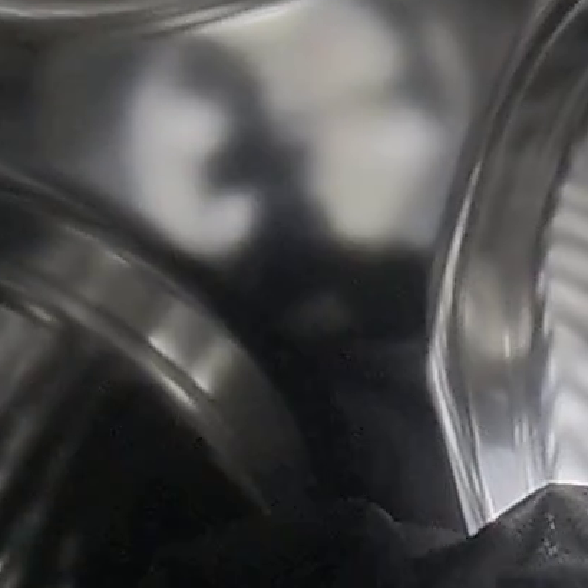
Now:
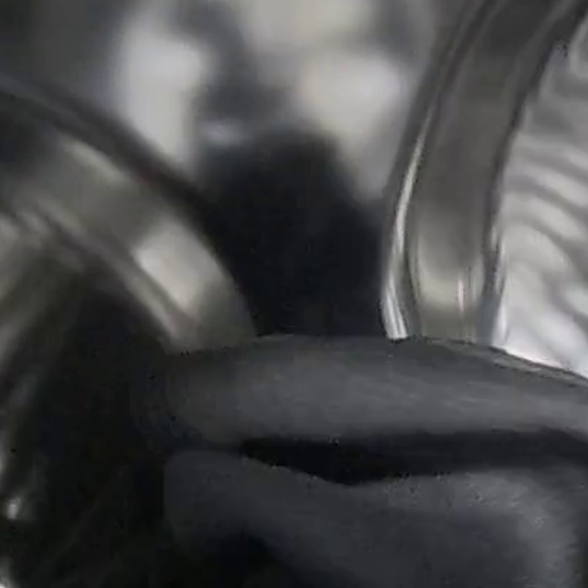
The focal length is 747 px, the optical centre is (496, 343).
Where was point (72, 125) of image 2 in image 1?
[80, 213]
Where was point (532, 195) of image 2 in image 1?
[563, 242]
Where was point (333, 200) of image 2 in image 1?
[368, 264]
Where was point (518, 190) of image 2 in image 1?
[556, 237]
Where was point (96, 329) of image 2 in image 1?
[120, 413]
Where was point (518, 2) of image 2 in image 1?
[562, 48]
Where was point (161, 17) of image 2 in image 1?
[173, 88]
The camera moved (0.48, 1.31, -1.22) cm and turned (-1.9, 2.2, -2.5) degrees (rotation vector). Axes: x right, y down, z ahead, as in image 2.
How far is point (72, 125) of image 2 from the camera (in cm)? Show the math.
Same point in image 1: (80, 213)
Lens distortion: too large to triangulate
Depth by eye ≈ 16.7 cm
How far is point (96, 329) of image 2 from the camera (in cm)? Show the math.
Same point in image 1: (120, 413)
Lens distortion: too large to triangulate
Depth by eye ≈ 19.9 cm
